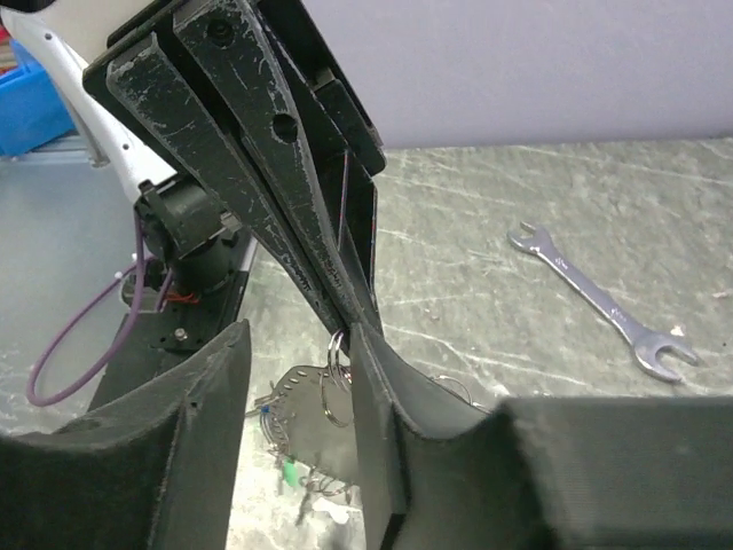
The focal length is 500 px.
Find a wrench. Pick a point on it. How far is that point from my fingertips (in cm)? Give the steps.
Where the fingertips would meet: at (301, 335), depth ≈ 14.9 cm
Wrench: at (649, 343), depth ≈ 45.1 cm
Ahead = object depth − fingertip depth = 45.1 − 14.9 = 30.2 cm
Right of the fingertips ≈ 30.8 cm
Down from the fingertips ≈ 4.6 cm
Distance = √(ahead² + right² + down²) = √(30.2² + 30.8² + 4.6²) = 43.4 cm
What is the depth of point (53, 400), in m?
0.479
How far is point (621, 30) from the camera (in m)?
0.604
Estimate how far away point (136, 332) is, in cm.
53.3
